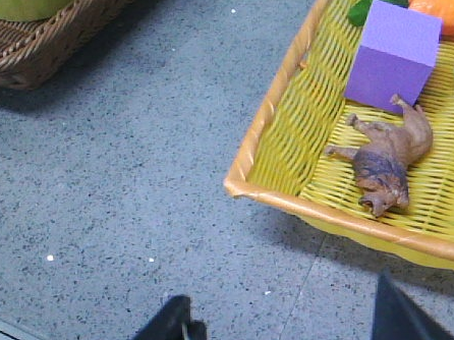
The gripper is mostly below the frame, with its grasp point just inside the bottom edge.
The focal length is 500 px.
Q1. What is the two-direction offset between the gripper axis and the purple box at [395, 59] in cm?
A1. 8.7 cm to the right; 2.9 cm up

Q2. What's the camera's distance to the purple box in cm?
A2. 38.8 cm

